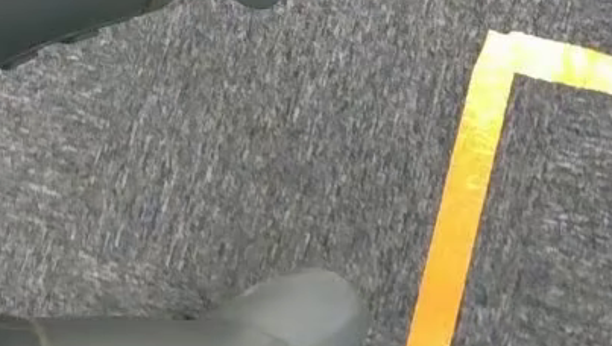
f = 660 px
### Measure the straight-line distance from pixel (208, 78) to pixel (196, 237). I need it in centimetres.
10.1 centimetres

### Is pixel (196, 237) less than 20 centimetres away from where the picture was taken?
nope

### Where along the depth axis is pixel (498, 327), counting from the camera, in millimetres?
373 millimetres

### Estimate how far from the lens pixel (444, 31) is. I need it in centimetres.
40.3 centimetres

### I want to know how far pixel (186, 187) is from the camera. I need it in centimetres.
42.2 centimetres

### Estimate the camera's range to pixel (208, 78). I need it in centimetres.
42.6 centimetres

